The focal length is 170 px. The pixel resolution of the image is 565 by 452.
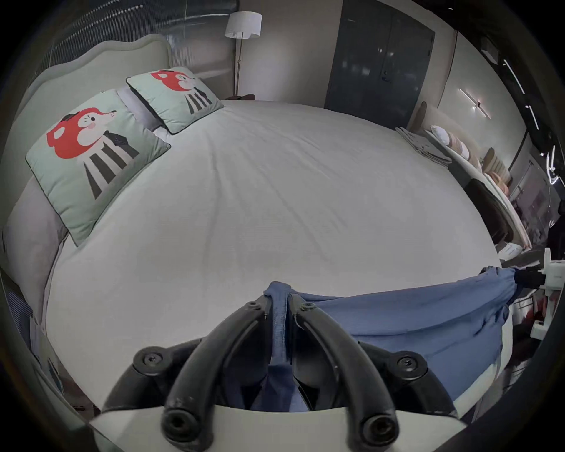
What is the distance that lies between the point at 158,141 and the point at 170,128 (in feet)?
0.585

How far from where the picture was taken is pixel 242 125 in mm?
568

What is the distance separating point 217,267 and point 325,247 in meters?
0.173

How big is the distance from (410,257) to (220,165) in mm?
478

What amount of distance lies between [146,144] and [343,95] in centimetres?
262.4

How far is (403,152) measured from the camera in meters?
0.618

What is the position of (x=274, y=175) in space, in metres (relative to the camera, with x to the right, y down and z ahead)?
(-0.020, -0.116, 0.371)

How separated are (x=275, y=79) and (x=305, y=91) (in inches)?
18.80

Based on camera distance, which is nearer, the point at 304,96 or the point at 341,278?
the point at 341,278

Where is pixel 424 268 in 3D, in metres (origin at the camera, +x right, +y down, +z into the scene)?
(0.288, 0.087, 0.253)

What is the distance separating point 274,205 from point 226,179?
134 mm

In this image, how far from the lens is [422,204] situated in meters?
0.379

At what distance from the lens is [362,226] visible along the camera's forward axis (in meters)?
0.302

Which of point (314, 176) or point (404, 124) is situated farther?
point (404, 124)

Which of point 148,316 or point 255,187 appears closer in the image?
point 148,316

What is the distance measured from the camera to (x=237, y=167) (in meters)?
0.380

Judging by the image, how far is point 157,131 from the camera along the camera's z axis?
1.792ft

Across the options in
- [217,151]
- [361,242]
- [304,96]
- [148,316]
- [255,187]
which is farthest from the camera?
[304,96]

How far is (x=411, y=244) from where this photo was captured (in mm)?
287

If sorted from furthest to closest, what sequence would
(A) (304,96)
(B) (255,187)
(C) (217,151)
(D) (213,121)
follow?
(A) (304,96)
(D) (213,121)
(C) (217,151)
(B) (255,187)

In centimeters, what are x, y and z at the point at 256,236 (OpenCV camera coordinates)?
(-4.3, 1.7, 26.9)

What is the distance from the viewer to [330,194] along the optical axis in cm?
34.7

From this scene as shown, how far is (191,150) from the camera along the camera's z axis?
0.431 meters
